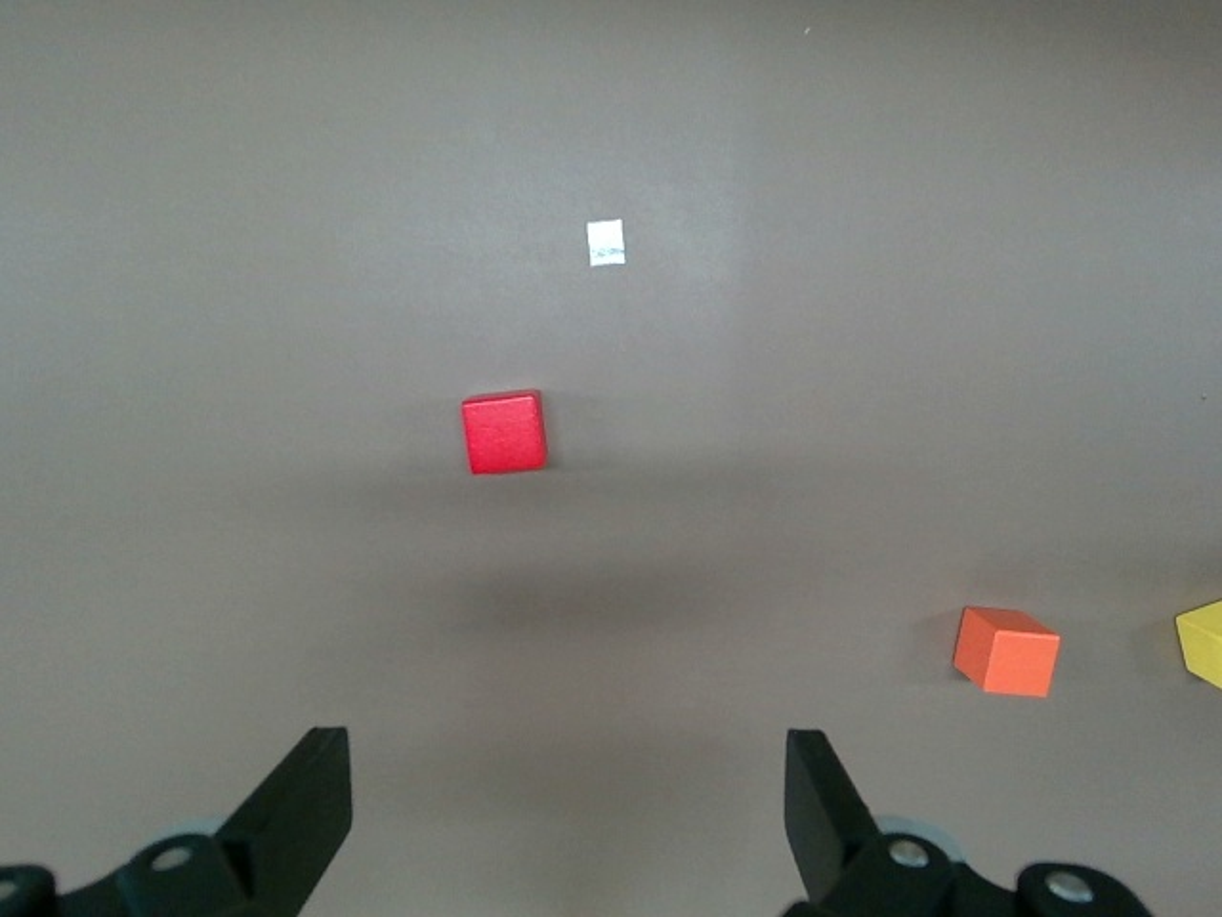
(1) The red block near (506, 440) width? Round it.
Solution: 5 cm
